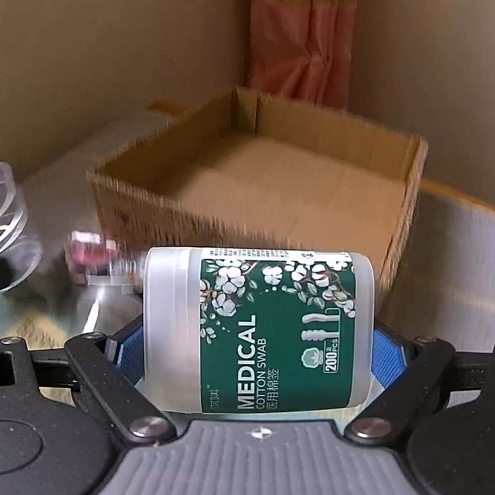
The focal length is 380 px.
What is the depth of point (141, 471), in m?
0.04
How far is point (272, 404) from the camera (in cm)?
10.9
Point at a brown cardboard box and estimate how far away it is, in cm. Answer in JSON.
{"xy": [253, 170], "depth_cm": 42.0}
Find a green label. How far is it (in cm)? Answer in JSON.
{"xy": [278, 313], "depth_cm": 11.3}
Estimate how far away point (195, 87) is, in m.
0.76
